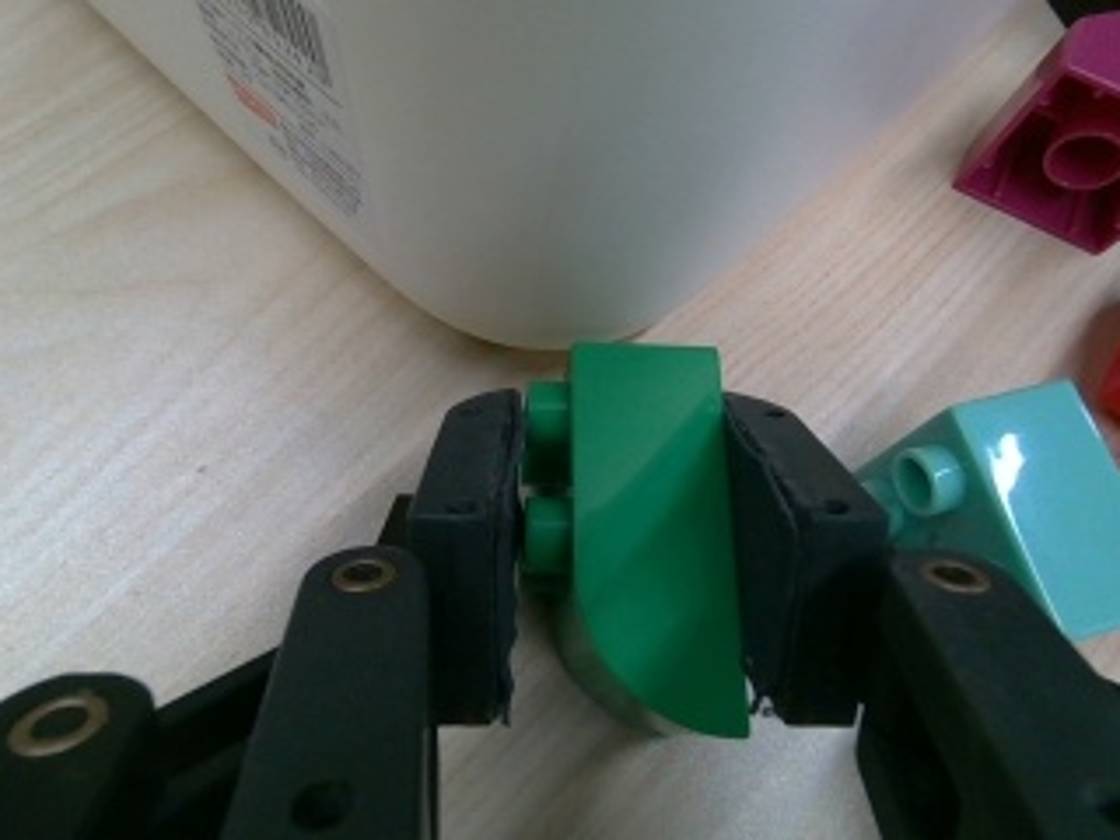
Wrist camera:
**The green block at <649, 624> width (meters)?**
It measures about 0.02 meters.

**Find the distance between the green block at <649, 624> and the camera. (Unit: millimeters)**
It's roughly 82 millimeters from the lens.

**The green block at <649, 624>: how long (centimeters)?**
It comes to about 4 centimeters.

